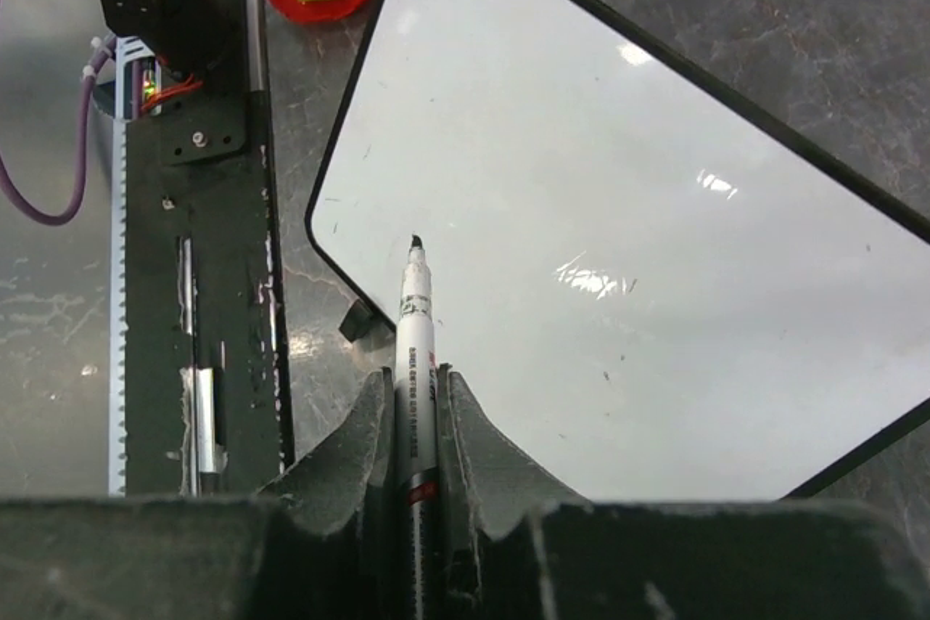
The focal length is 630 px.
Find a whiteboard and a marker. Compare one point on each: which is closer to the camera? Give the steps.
Whiteboard: at (708, 312), depth ~ 25.5 cm
Marker: at (414, 442), depth ~ 9.7 cm
Depths: 9.7 < 25.5
Answer: marker
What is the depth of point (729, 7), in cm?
41.0
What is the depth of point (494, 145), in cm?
29.3
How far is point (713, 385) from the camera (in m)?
0.264
